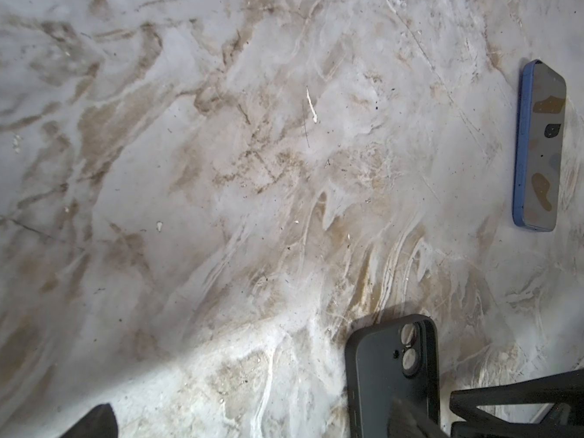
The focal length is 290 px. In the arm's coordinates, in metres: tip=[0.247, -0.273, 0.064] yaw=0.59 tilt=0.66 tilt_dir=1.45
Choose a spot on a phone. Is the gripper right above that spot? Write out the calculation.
Phone: pixel (541, 83)
Going straight down, the gripper lands at: (198, 367)
Gap right in the image ~ 0.325 m
Gap up in the image ~ 0.203 m
Image right, in the arm's axes = (cos(yaw), sin(yaw)) = (cos(0.59), sin(0.59)) = (0.831, 0.556)
Image up, in the arm's axes = (-sin(yaw), cos(yaw)) = (-0.556, 0.831)
Move = gap right * image right + gap up * image up = 0.325 * (0.831, 0.556) + 0.203 * (-0.556, 0.831) = (0.157, 0.349) m
Goal = tip + move = (0.247, -0.273) + (0.157, 0.349) = (0.404, 0.076) m
Distance to move = sqrt(0.157**2 + 0.349**2) = 0.383 m
Lined up (within 0.02 m)? 0.383 >= 0.02, so no
